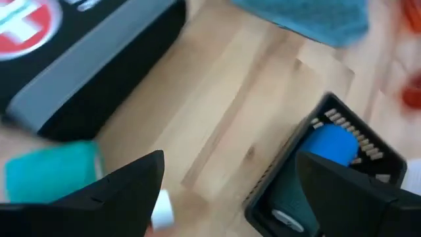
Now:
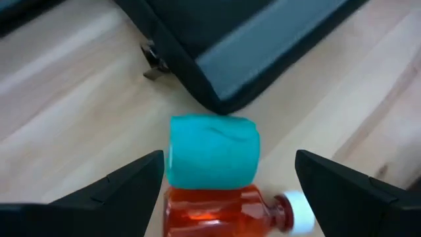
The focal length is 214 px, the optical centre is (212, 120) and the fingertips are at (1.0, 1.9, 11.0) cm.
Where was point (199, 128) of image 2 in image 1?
[33, 162]
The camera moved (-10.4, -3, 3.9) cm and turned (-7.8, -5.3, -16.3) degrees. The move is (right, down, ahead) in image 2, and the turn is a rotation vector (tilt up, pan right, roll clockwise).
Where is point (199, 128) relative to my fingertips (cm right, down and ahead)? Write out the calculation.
Same point in image 1: (33, 162)
Lens distortion: small
Corrected for the turn = (33, 162) rotated by (7.8, 5.3, 16.3) degrees = (64, 86)
Disparity in x = 64 - 199 = -135 px
Pixels from centre = 64 - 212 = -148 px
Depth = (focal length * move right - pixels from centre * move ahead) / disparity = (214 * (-10.4) - (-148) * 3.9) / (-135) = (-2225.6 - (-577.2)) / (-135) = -1648.4 / (-135) = 12.2 cm
Right of the camera = (x - centre x) * depth / focal length = (199 - 212) * 12.2 / 214 = -0.7 cm
Down from the camera = (y - centre y) * depth / focal length = (128 - 120) * 12.2 / 214 = 0.5 cm
From the fingertips = (right, down, depth) - fingertips = (-0.7, 0.5, 12.2) - (1.0, 1.9, 11.0) = (-1.7, -1.4, 1.2) cm
Between the fingers? no
